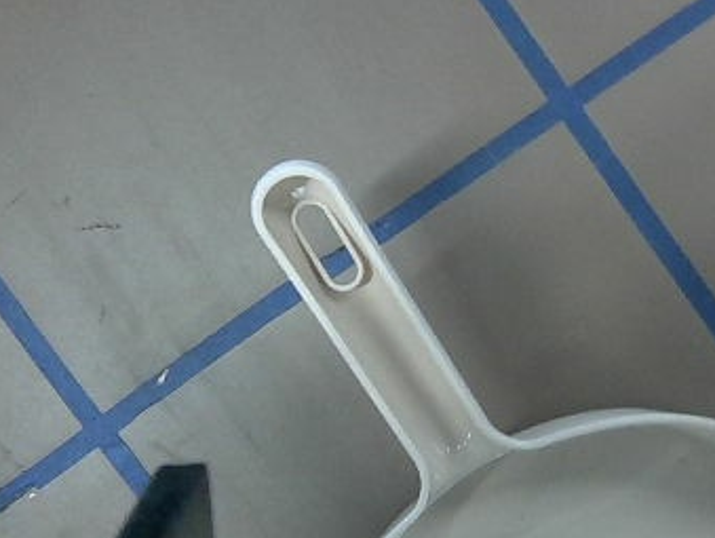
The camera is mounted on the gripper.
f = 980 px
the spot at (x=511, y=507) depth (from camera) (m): 0.391
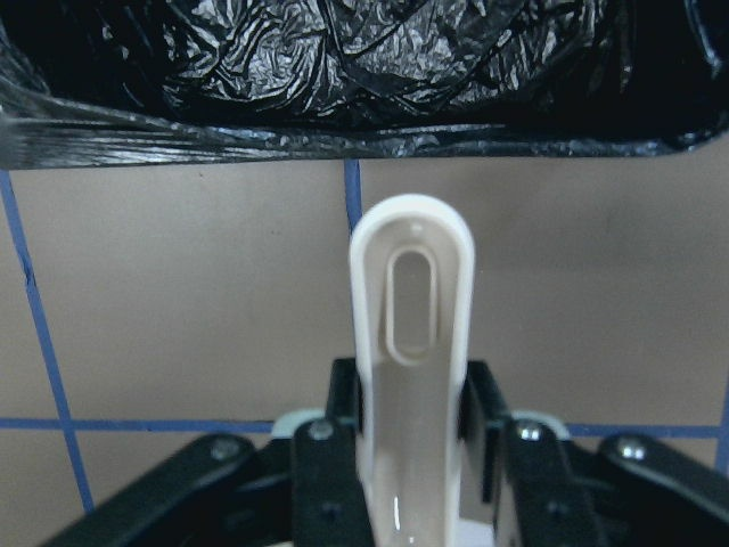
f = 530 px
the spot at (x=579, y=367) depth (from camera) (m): 0.348
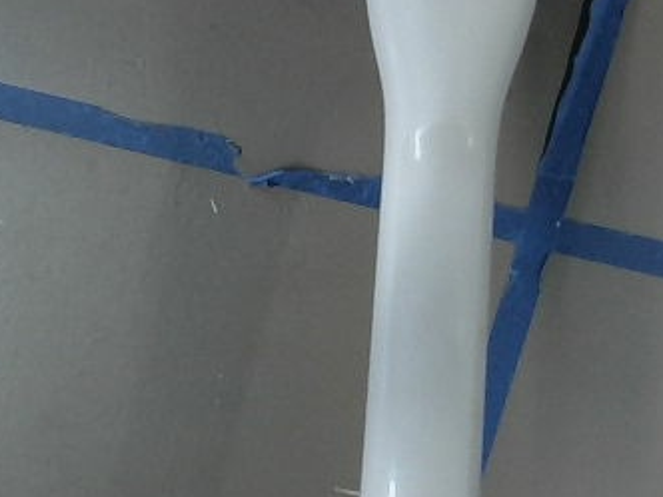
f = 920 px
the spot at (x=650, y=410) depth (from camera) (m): 0.264
